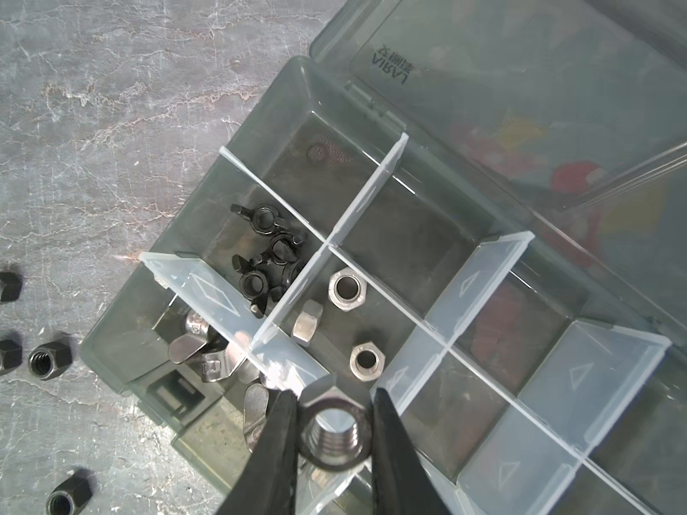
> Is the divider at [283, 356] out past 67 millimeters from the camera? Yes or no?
Yes.
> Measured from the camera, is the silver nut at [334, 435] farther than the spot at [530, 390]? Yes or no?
No.
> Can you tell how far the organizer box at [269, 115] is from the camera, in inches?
6.5 inches.
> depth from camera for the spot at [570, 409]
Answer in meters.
0.151 meters.
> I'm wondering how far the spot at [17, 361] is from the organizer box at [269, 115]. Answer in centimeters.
24.7 centimeters.
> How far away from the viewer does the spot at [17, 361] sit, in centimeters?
20.5 centimeters.
